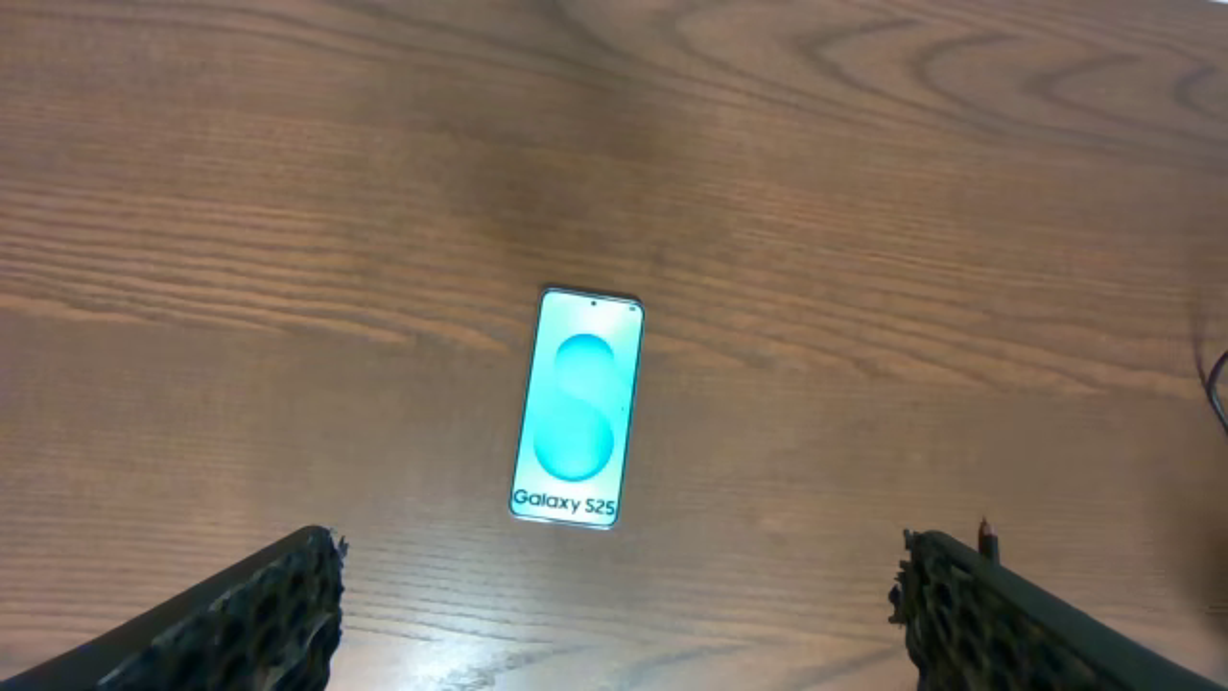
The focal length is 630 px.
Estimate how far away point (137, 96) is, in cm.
39.3
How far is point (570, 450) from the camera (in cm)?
39.4
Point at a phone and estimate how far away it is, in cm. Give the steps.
Position in the image: (590, 325)
Edge pixels: (562, 521), (592, 295)
Size in pixels = sqrt((592 - 562)**2 + (521 - 295)**2) = 228 px
True size ~ 14.5 cm
Distance from the camera = focal length * true size / size in pixels = 630 * 14.5 / 228 = 40.1 cm
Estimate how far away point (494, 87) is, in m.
0.429
